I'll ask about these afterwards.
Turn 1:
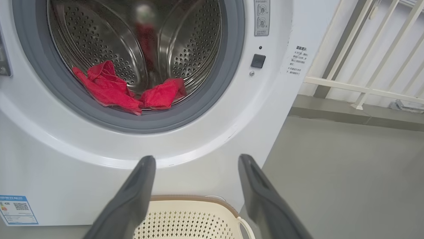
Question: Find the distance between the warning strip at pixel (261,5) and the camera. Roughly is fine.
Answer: 320 mm

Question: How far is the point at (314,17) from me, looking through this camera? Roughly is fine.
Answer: 315 mm

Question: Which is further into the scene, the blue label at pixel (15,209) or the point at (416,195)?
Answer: the point at (416,195)

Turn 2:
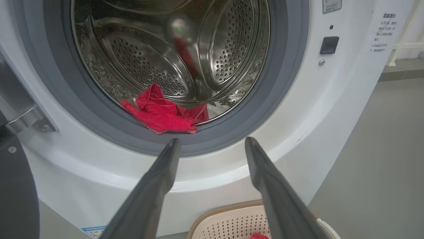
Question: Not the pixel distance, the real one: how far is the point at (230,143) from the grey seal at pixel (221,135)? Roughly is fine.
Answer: 22 mm

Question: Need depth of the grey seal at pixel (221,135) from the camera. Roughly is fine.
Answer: 267 mm

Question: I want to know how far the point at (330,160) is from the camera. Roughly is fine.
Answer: 275 mm

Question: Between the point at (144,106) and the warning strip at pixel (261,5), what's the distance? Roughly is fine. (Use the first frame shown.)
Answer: 262 mm

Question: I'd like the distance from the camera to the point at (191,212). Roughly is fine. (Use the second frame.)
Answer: 366 mm

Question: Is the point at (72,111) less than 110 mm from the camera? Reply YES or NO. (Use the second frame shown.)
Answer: NO

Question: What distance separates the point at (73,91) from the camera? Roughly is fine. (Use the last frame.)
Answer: 197 mm

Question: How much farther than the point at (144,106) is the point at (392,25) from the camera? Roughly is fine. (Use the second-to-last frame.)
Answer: 949 mm

